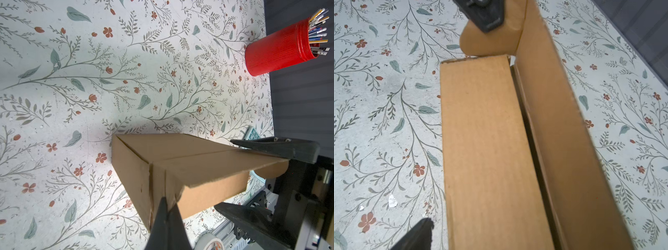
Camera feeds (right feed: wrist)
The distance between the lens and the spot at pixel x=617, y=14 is 0.495 meters.
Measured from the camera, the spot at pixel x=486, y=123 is 0.093 meters away.
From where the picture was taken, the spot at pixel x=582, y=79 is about 0.362 meters away.
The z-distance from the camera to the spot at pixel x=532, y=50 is 0.104 meters.
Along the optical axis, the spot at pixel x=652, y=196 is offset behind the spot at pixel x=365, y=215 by 0.065 meters.
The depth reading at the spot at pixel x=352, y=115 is 0.257 meters.
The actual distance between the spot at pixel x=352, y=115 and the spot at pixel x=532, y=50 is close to 0.281 meters.
